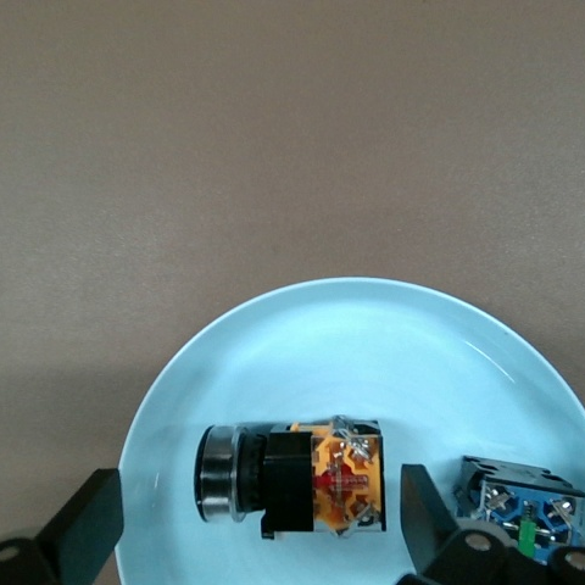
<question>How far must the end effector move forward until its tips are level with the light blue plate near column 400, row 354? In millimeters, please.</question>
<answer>26</answer>
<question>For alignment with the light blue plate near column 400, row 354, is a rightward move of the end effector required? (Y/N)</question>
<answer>Y</answer>
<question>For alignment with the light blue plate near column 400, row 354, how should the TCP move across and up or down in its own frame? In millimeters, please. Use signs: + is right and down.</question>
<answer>52, -38</answer>
